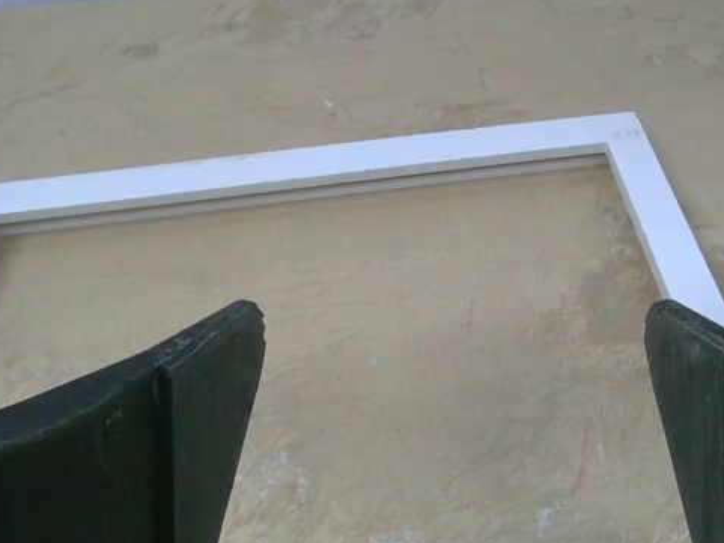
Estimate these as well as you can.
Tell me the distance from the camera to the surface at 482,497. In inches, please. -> 8.9 in.
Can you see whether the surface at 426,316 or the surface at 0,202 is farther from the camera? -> The surface at 0,202.
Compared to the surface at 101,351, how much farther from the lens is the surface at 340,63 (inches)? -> 4.0 in.
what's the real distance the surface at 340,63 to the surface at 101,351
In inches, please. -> 8.2 in.
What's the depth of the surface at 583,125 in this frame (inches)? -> 12.2 in.
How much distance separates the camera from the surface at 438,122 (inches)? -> 13.6 in.
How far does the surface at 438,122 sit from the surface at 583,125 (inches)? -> 3.0 in.
